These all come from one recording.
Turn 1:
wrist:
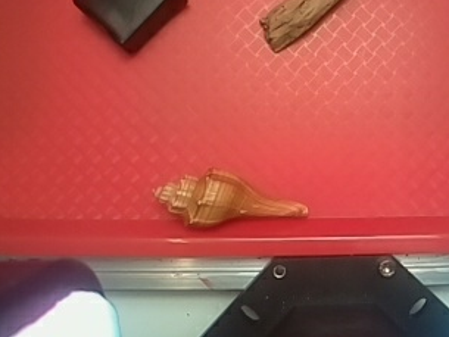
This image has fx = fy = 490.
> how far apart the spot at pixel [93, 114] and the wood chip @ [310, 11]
15.1 cm
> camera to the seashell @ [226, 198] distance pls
28.0 cm
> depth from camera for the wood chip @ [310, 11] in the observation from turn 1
28.7 cm
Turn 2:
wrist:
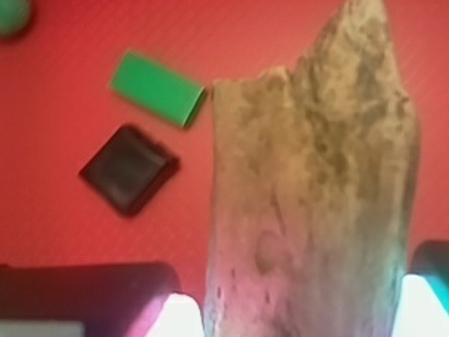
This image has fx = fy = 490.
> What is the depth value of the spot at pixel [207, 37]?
34.2 cm
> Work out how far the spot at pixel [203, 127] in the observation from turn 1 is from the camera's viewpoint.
30.5 cm
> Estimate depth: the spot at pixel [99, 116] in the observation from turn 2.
35.5 cm
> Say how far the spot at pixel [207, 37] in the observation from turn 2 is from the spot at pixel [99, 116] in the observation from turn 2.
9.5 cm
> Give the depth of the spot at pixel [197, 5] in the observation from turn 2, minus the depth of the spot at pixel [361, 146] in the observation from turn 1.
5.2 cm
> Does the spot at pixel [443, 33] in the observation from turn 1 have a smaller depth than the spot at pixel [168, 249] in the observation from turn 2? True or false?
true
